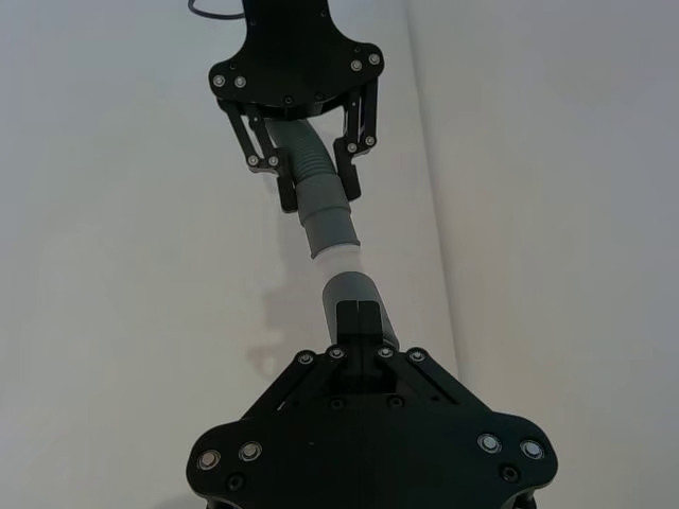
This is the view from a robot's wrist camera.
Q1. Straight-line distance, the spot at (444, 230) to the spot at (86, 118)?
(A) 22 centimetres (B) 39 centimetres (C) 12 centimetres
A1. B

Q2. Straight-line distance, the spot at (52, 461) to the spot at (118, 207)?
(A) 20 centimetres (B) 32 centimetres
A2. A

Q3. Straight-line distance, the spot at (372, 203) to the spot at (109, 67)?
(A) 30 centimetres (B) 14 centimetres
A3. A

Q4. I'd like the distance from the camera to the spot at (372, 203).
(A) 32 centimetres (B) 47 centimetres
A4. B

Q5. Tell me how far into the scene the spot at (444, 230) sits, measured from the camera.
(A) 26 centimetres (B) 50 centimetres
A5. B

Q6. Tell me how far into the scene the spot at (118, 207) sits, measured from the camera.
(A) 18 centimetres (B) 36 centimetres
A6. B

